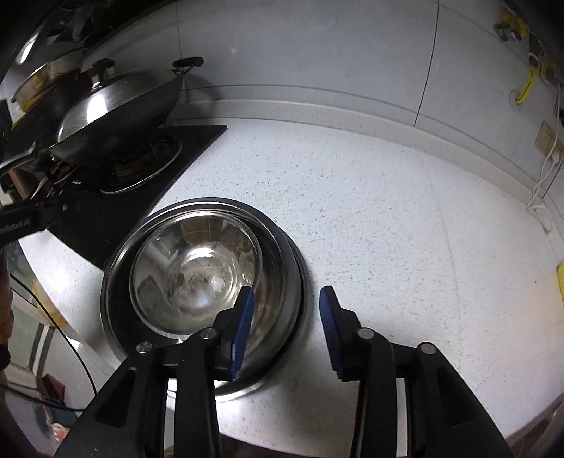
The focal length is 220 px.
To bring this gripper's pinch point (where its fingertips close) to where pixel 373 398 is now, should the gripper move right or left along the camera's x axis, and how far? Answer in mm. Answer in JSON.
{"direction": "right", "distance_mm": 25}

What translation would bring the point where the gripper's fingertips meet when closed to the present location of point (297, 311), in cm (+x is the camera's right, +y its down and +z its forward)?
(1.0, 2.4, 3.9)

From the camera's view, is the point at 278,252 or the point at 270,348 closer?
the point at 270,348

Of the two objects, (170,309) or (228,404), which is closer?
(228,404)

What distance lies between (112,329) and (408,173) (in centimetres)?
45.6

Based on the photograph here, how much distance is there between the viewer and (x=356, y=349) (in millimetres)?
74

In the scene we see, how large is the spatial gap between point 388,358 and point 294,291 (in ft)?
0.379

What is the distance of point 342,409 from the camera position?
13.1 cm

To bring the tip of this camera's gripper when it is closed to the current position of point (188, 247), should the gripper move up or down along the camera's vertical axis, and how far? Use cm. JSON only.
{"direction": "up", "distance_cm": 2.7}

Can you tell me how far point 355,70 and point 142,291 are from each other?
1.697 feet

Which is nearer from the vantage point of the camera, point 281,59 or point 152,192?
point 152,192

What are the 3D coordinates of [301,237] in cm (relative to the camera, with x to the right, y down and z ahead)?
(1.9, 0.0, 23.7)

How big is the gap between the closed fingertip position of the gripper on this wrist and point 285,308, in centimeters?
3.9

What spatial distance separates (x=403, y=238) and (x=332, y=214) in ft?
0.306

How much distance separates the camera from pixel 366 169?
12.62 inches

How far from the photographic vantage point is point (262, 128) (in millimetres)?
411

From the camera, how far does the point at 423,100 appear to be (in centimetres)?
33.2

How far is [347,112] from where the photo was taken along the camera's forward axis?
0.410 meters

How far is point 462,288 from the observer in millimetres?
191

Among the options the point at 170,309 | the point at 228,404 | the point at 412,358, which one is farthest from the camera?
the point at 170,309

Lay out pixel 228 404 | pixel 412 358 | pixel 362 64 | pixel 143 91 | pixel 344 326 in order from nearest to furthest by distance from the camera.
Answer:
pixel 412 358 < pixel 344 326 < pixel 228 404 < pixel 143 91 < pixel 362 64

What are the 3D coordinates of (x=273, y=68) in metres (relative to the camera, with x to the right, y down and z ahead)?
(-0.023, -0.378, 0.377)

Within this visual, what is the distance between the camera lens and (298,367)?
157 millimetres

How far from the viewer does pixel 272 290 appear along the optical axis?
0.571ft

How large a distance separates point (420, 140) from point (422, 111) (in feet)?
0.237

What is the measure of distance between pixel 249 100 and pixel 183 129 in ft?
0.562

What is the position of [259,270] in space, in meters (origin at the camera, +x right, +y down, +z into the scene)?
(-0.020, 0.028, 0.183)
